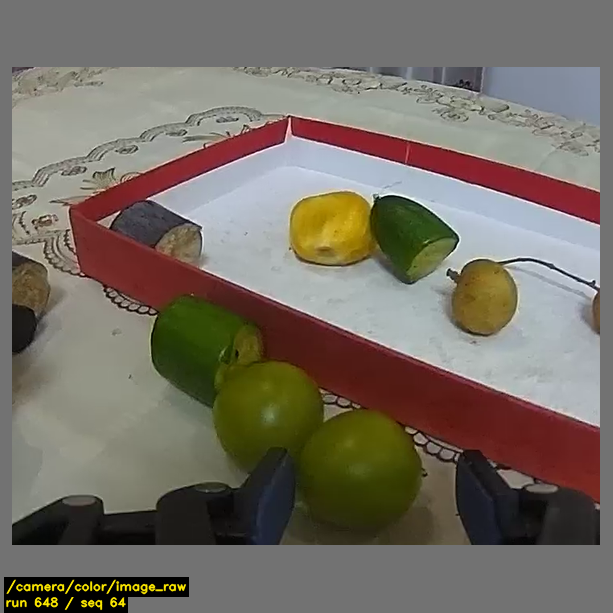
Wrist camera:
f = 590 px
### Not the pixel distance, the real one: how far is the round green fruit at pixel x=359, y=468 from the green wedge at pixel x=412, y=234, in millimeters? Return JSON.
{"estimate_mm": 134}

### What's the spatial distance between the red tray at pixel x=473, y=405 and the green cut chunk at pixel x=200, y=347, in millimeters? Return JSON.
{"estimate_mm": 90}

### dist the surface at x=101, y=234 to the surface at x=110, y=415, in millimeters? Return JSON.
{"estimate_mm": 89}

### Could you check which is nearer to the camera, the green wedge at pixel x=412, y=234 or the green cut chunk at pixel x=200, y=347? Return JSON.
{"estimate": "green cut chunk"}

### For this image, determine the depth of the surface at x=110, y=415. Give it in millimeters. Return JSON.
{"estimate_mm": 208}

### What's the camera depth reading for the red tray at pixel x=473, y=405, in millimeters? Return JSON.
{"estimate_mm": 178}

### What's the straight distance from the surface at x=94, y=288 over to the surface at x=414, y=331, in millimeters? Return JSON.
{"estimate_mm": 152}

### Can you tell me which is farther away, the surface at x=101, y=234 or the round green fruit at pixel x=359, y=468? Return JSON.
{"estimate": "surface at x=101, y=234"}

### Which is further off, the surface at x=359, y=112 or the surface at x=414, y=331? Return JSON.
{"estimate": "surface at x=359, y=112"}

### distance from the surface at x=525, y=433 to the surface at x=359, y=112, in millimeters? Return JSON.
{"estimate_mm": 423}

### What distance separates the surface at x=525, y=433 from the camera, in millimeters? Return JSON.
{"estimate_mm": 173}

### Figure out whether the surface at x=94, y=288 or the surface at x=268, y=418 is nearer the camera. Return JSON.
{"estimate": "surface at x=268, y=418"}

